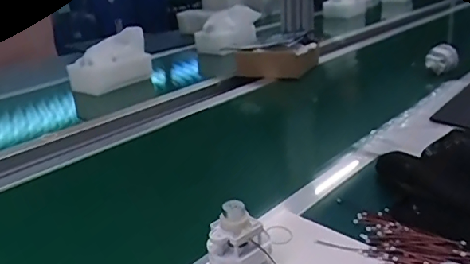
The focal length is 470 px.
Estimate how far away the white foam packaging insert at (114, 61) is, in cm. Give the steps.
Endpoints: (70, 83), (150, 55)
True span ~ 24.5 cm
Span in pixels = sqrt((150 - 70)**2 + (83 - 55)**2) = 85 px
Depth = focal length * true span / span in pixels = 470 * 24.5 / 85 = 135.5 cm
